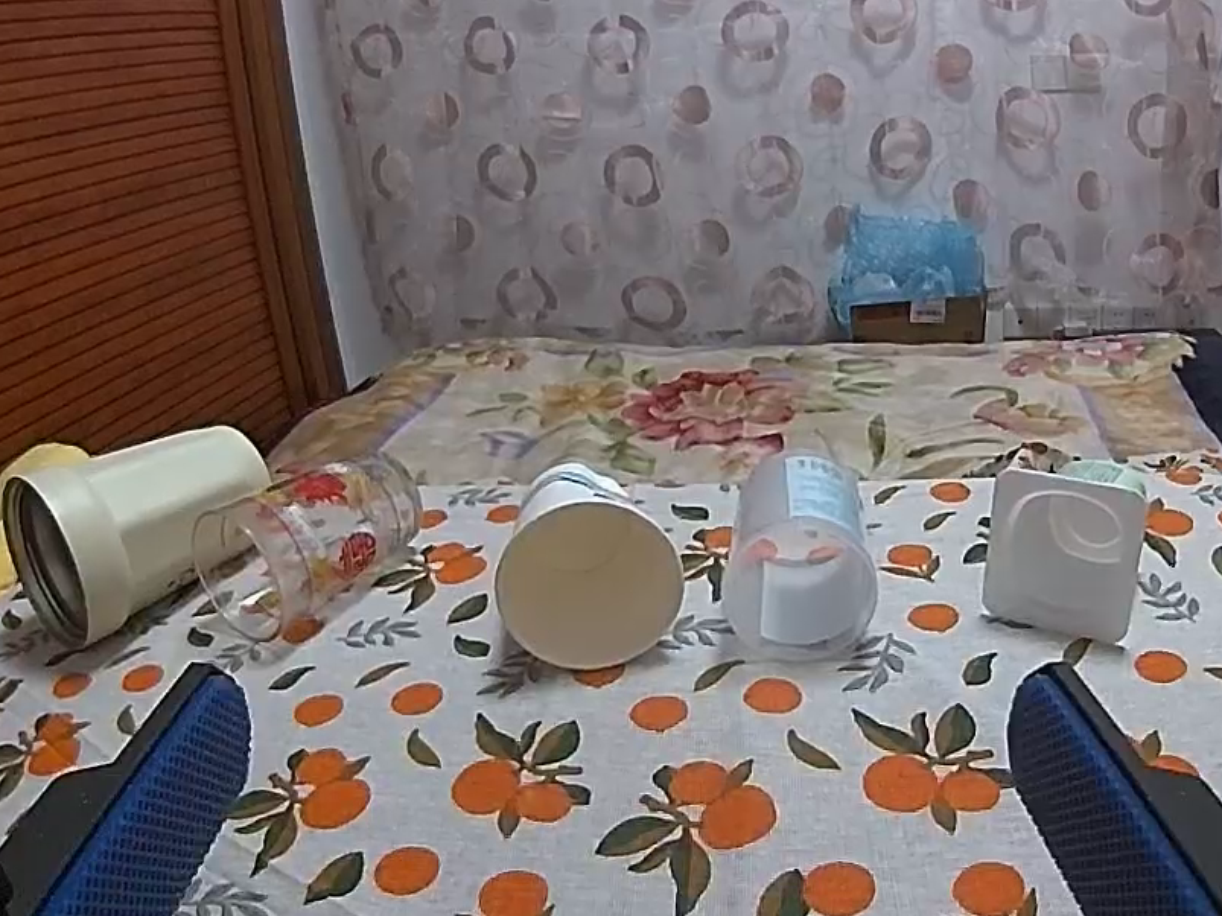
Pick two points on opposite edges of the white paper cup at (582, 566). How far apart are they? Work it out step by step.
Real size ≈ 7.0 cm
Opposite edges: (496, 563), (682, 571)
Size in the image = √((682 - 496)² + (571 - 563)²) = 186 px
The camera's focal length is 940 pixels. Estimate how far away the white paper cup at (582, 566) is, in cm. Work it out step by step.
Distance = focal length · real size / size in the image = 940 · 7.0 / 186 = 35.4 cm
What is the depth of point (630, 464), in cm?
123.3
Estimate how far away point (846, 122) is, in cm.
209.4
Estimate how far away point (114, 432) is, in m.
1.106
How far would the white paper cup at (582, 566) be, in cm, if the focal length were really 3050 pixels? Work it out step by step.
Distance = focal length · real size / size in the image = 3050 · 7.0 / 186 = 114.8 cm
